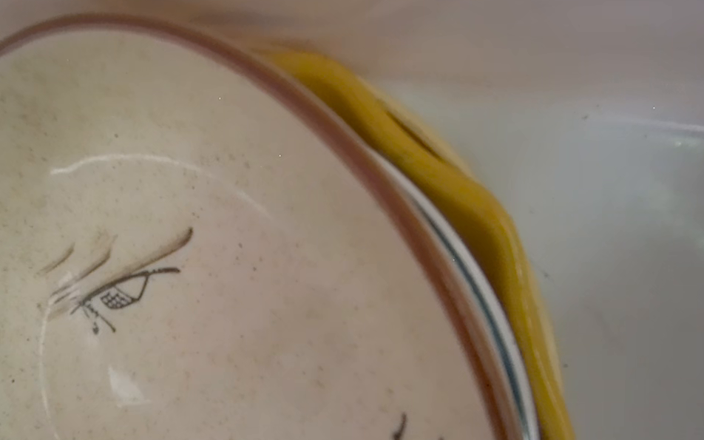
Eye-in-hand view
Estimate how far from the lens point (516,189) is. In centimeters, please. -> 15 centimeters
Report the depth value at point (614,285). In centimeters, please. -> 15 centimeters
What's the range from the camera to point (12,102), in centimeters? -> 11 centimeters
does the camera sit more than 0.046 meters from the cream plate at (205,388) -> Yes
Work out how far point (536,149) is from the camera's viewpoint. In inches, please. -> 6 inches
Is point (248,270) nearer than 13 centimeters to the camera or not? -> Yes
